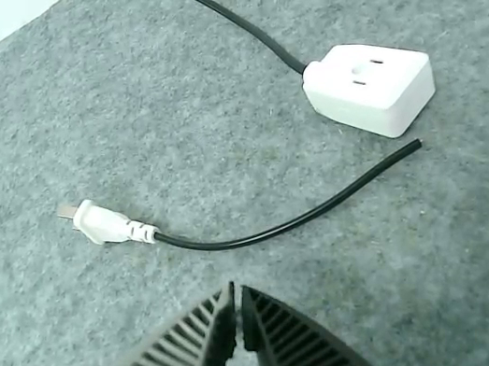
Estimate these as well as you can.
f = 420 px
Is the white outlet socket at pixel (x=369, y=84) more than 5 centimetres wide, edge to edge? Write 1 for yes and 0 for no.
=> 0
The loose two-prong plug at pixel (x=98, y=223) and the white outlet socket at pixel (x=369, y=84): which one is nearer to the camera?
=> white outlet socket
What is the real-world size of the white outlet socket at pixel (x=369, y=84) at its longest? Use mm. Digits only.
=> 52
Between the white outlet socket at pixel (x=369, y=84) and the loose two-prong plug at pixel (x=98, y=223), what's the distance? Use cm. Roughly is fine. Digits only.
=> 14
